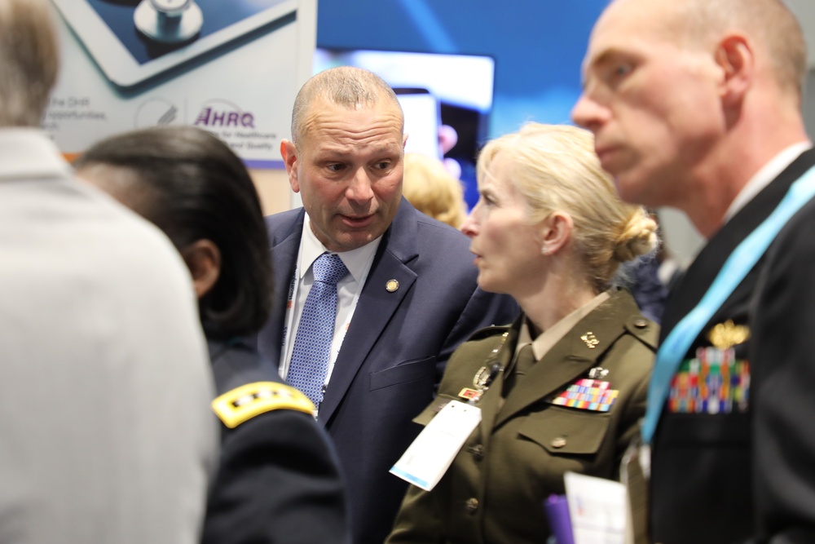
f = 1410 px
Query: Give me the direct distance from the light blue necktie @ (317,329) to the suit lapel @ (374,306). (Unit: feet)
Result: 0.4 feet
Query: how long the white paper card @ (438,445) is in feet?
Result: 0.5 feet
Query: What's the overall length of the suit lapel @ (374,306) in feet?
Result: 1.4 feet
